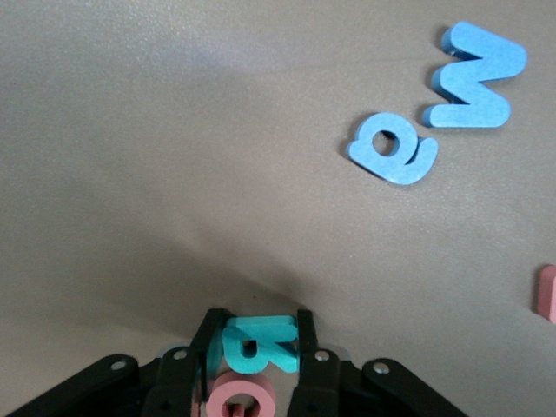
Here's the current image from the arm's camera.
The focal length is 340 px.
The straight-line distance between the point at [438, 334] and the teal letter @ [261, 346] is 85 millimeters.
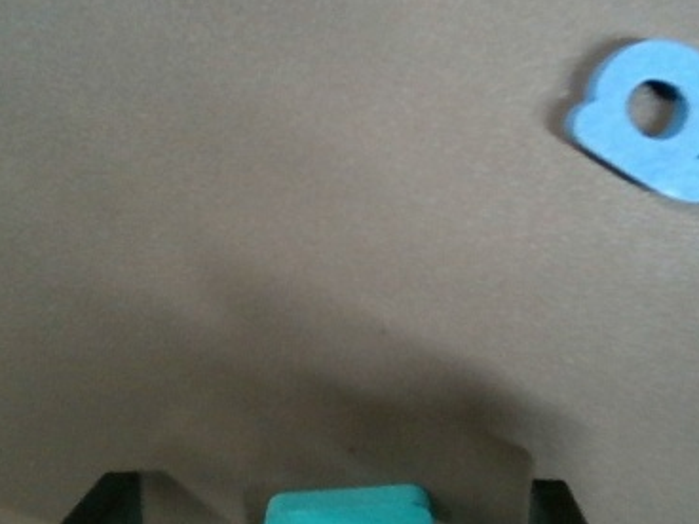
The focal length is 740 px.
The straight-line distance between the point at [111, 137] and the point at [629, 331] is 105 millimeters.
